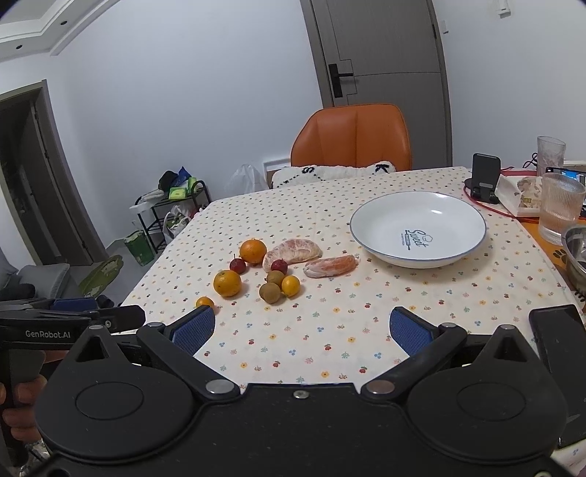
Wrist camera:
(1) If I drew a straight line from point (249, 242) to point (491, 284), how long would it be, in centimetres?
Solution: 35.2
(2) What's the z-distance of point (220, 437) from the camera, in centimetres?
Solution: 4.0
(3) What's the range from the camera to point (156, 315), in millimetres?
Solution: 364
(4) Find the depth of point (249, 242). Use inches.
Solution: 16.6
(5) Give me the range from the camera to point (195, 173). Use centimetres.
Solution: 201.1
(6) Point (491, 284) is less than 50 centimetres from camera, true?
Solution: yes
